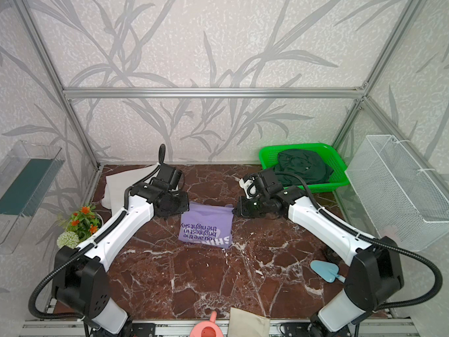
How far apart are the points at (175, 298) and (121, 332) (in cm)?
22.2
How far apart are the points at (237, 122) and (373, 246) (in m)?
0.78
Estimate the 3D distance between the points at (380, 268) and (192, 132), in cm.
88.4
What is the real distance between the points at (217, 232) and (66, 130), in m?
0.77
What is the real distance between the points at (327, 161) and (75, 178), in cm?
120.6
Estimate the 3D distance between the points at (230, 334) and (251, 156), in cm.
81.1
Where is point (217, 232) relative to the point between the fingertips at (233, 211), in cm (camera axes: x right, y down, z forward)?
-5.5, 8.0, 3.3
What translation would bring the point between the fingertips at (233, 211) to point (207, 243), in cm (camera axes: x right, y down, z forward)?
-9.1, 12.5, 5.4
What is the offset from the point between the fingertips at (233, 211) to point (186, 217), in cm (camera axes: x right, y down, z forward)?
-16.8, 2.0, 0.9
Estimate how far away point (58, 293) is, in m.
0.46
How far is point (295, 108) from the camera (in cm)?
106.1
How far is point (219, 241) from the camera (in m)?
0.91
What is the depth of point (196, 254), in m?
0.93
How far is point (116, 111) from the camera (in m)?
1.06
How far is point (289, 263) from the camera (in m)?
0.92
